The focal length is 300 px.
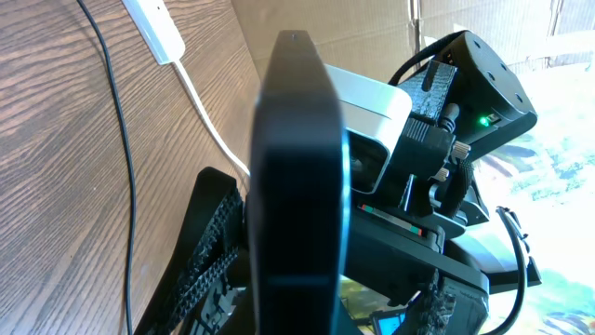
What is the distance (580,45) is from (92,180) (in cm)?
105.0

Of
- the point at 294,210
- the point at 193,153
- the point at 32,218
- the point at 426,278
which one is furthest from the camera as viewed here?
the point at 193,153

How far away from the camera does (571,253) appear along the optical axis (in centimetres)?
123.3

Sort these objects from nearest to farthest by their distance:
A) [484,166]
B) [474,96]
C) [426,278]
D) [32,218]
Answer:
[426,278], [474,96], [32,218], [484,166]

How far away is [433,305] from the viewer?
0.422 feet

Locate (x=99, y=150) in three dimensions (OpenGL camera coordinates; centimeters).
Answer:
(-22.4, 2.0, -33.7)

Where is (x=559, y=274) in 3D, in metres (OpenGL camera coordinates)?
(1.153, -0.466, -1.321)

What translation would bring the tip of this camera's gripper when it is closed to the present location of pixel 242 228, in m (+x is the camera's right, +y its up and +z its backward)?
(-0.030, 0.000, -0.073)

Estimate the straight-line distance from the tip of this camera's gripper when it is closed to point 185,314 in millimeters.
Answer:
66

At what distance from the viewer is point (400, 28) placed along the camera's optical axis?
0.74 m

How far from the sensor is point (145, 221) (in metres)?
0.39

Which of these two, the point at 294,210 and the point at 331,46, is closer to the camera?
the point at 294,210

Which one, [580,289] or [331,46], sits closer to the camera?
[331,46]

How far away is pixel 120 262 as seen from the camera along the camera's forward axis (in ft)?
1.12

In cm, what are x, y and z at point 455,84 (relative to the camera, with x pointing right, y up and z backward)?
(8.6, 4.6, -16.4)

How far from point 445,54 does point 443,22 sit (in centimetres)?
67.4

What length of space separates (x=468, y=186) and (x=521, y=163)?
98.8 cm

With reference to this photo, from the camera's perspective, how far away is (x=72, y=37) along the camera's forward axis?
32.6 centimetres

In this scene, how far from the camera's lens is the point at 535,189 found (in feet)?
3.42

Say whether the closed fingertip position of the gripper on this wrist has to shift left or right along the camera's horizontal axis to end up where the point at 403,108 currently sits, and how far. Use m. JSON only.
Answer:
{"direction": "right", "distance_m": 0.039}

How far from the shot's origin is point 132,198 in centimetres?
37.3

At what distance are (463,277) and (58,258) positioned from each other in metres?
0.33

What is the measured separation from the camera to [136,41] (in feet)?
1.37

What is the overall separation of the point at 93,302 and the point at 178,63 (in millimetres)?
355

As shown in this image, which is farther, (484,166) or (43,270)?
(484,166)

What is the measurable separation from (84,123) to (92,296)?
182 mm

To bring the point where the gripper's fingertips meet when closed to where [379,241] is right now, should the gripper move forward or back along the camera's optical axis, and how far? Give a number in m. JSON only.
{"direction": "forward", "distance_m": 0.043}
